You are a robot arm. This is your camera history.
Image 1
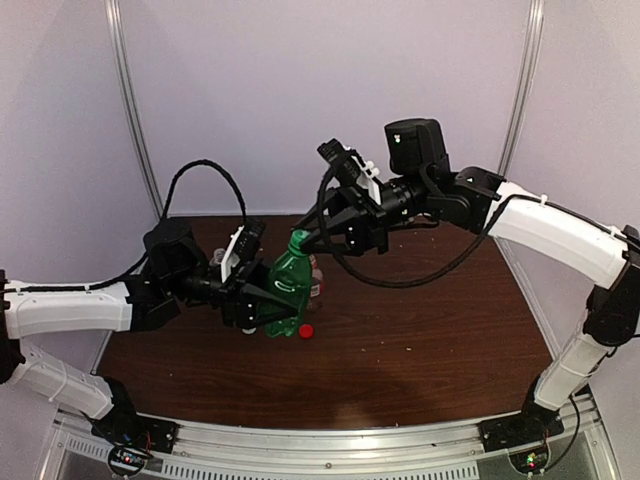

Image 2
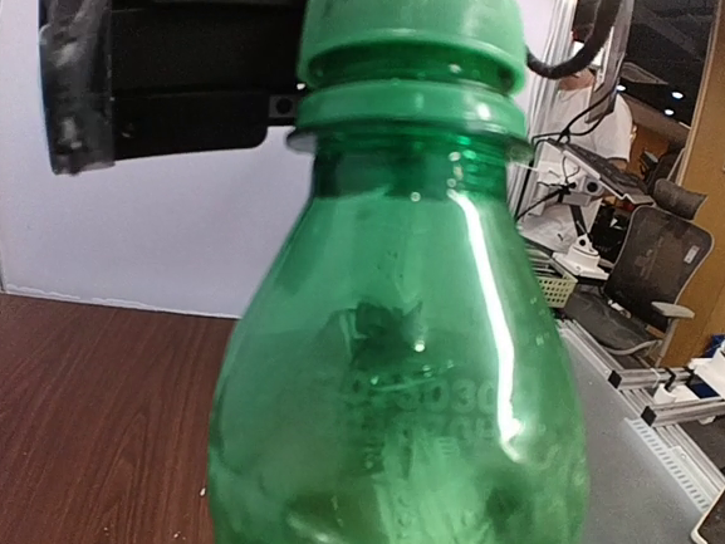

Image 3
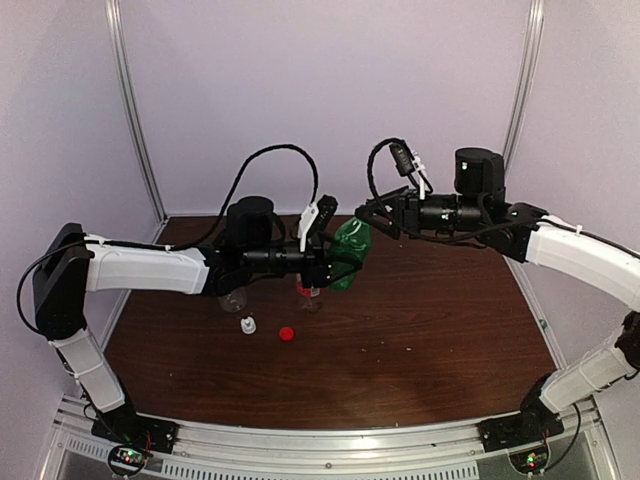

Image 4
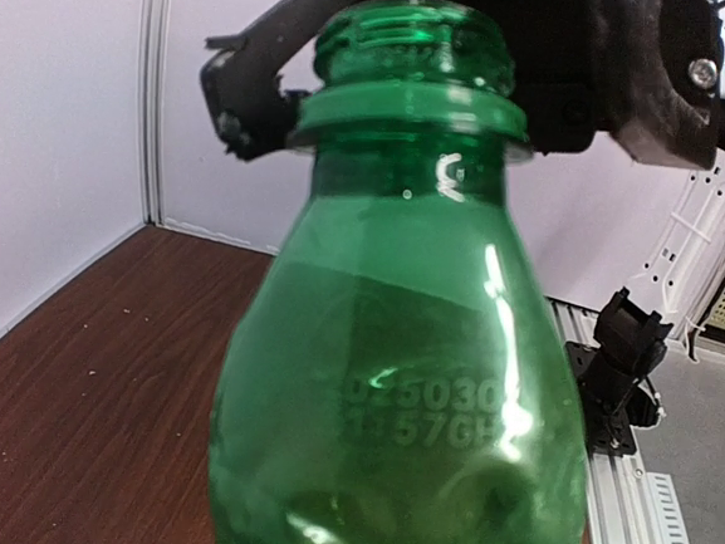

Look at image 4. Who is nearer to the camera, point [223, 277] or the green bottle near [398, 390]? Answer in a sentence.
The nearer one is the green bottle near [398, 390].
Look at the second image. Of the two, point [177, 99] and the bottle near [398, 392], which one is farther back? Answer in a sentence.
I'd go with point [177, 99].
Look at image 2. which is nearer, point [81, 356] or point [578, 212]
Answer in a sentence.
Point [81, 356] is in front.
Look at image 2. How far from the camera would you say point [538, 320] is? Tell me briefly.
Looks like 0.06 metres.
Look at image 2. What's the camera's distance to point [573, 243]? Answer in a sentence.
It's 1.26 metres away.
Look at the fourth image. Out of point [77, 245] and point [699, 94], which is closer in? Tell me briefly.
point [699, 94]
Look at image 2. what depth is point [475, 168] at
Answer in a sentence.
I'd say 0.06 metres.
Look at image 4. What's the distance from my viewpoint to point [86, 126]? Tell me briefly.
0.51 metres from the camera.
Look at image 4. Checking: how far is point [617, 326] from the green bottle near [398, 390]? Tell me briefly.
~0.45 metres
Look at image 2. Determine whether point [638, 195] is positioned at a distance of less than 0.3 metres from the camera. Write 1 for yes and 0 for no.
0
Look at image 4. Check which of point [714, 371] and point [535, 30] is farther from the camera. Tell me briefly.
Point [714, 371].
